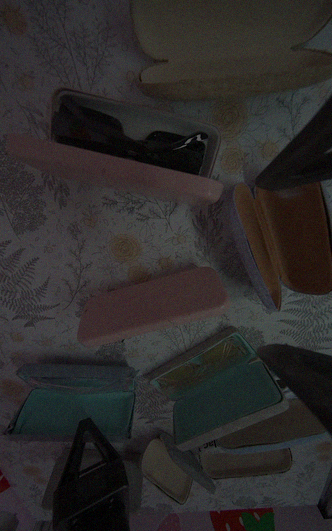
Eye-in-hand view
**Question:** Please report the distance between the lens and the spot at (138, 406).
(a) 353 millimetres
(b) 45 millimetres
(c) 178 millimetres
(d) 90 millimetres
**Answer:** a

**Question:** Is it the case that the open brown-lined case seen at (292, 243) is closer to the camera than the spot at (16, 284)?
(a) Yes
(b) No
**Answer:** a

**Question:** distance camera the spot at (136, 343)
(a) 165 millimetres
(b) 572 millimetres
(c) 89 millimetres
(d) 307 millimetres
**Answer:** d

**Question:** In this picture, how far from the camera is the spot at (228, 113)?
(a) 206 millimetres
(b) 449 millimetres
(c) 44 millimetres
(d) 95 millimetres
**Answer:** a

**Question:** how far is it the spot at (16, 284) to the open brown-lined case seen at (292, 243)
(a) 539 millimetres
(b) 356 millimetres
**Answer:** b

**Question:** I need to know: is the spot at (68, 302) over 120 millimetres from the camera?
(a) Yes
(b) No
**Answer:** a

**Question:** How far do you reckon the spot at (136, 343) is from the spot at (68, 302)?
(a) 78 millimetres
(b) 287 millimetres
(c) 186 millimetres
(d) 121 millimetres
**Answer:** d

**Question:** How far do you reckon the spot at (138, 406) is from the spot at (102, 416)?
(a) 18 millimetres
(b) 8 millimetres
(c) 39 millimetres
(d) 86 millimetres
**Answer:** d

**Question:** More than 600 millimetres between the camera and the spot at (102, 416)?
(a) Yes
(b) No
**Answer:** b

